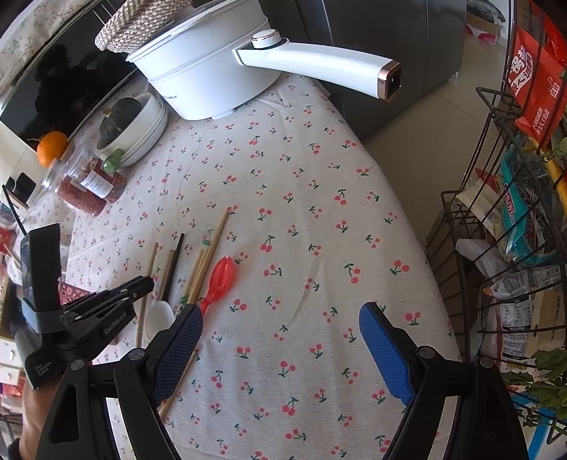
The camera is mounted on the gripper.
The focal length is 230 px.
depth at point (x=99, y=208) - 35.4 cm.
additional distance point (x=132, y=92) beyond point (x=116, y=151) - 12.5 cm.
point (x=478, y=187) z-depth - 22.0 cm.
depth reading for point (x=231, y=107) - 32.5 cm.
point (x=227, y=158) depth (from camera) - 29.9 cm.
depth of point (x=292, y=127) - 28.8 cm.
